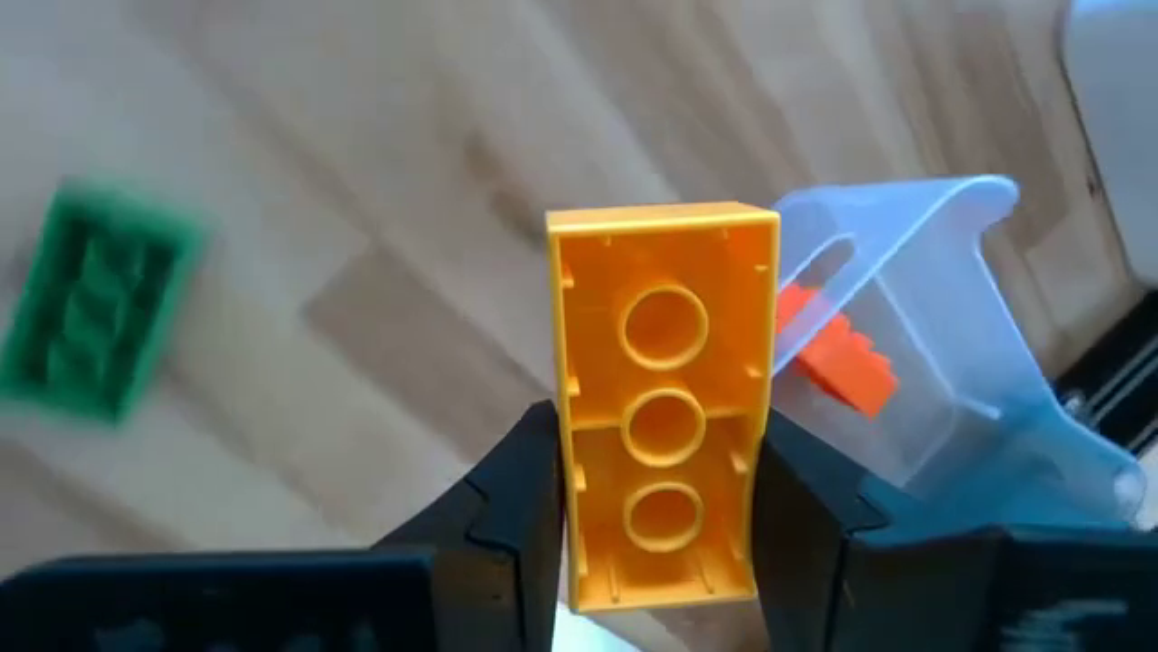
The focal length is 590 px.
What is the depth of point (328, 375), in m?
0.208
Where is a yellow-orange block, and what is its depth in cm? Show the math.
Pixel: (661, 268)
Opposite edges: (561, 411), (768, 399)
Size in pixels = sqrt((768 - 561)^2 + (411 - 399)^2) = 207 px
Actual size ≈ 3.0 cm
Distance = focal length * actual size / size in pixels = 590 * 3.0 / 207 = 8.6 cm
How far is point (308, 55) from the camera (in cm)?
17.9
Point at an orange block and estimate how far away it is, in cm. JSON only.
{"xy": [845, 368], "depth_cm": 23.3}
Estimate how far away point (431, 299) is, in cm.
21.2
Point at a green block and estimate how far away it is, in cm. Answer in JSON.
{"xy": [118, 254], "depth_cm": 16.0}
